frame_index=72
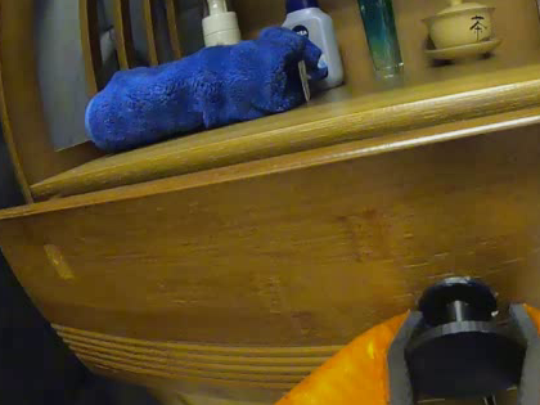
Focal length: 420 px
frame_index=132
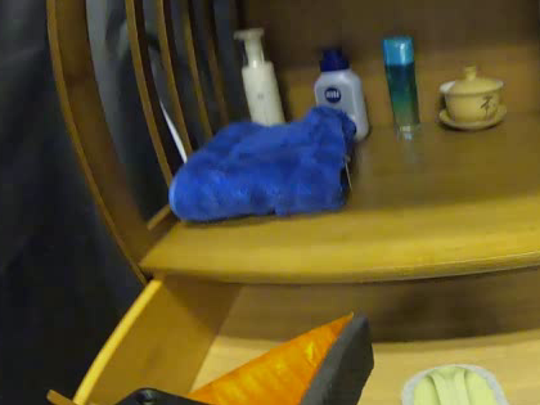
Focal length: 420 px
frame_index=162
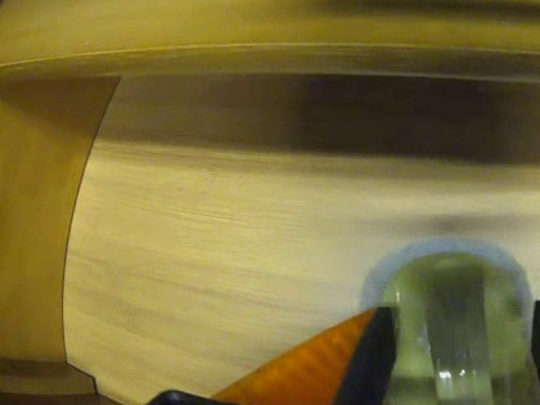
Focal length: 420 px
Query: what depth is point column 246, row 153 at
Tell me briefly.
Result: About 9.1 in from the camera.
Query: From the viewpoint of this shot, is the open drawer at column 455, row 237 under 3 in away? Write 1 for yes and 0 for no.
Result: 0
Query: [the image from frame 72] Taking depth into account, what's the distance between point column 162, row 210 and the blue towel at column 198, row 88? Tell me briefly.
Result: That's roughly 5.0 in.
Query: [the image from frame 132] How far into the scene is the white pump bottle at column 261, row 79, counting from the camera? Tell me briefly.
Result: The white pump bottle at column 261, row 79 sits about 21.0 in away.
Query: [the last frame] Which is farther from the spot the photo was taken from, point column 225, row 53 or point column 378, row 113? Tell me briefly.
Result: Point column 378, row 113 is the more distant one.
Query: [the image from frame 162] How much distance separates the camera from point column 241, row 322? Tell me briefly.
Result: 8.2 in or so.
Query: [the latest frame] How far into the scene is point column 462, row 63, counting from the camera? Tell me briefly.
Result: 3.5 in from the camera.
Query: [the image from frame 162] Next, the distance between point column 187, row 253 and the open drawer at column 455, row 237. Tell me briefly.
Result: They're about 5.5 in apart.
